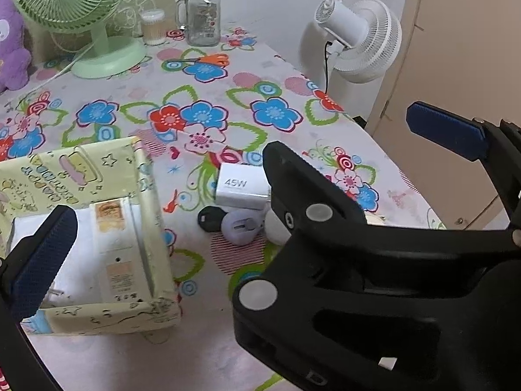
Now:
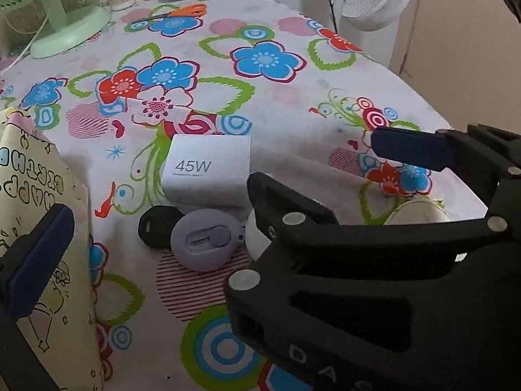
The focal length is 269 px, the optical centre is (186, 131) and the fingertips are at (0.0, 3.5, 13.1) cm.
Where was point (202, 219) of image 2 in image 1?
[240, 214]
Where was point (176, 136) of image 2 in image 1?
[222, 163]
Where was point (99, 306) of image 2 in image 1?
[172, 269]
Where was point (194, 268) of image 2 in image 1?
[235, 243]
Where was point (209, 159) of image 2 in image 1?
[245, 179]
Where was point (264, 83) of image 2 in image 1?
[274, 131]
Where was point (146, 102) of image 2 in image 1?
[192, 135]
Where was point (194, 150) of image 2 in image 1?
[236, 173]
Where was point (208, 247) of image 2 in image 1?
[244, 230]
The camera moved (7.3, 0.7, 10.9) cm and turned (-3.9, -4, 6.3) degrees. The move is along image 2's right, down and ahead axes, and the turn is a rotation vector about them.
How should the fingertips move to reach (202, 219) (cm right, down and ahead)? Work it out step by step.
In image 1: (240, 214)
Lens distortion: small
With the camera's turn undone = (240, 214) rotated by (3.9, 4, -6.3) degrees = (267, 188)
Shift in x = 267 - 202 = 65 px
Pixels from centre = 267 - 186 = 81 px
Depth = (focal length * move right - pixels from centre * move ahead) / shift = (269 * 7.3 - 81 * 10.9) / 65 = (1963.7 - 882.9) / 65 = 1080.8 / 65 = 16.6 cm
Right of the camera: about 1.1 cm
Down from the camera: about 5.7 cm
From the fingertips = (right, down, depth) - fingertips = (1.1, 5.7, 16.6) - (0.0, 3.5, 13.1) = (1.1, 2.2, 3.5) cm
Between the fingers? no
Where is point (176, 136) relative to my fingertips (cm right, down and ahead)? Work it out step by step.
In image 1: (222, 163)
Lens distortion: small
With the camera's turn undone = (222, 163) rotated by (3.9, 4, -6.3) degrees = (243, 140)
Shift in x = 243 - 176 = 67 px
Pixels from centre = 243 - 186 = 57 px
Depth = (focal length * move right - pixels from centre * move ahead) / shift = (269 * 7.3 - 57 * 10.9) / 67 = (1963.7 - 621.3) / 67 = 1342.4 / 67 = 20.0 cm
Right of the camera = (x - centre x) * depth / focal length = (176 - 186) * 20.0 / 269 = -0.7 cm
Down from the camera = (y - centre y) * depth / focal length = (136 - 131) * 20.0 / 269 = 0.4 cm
From the fingertips = (right, down, depth) - fingertips = (-0.7, 0.4, 20.0) - (0.0, 3.5, 13.1) = (-0.7, -3.1, 6.9) cm
Between the fingers? no
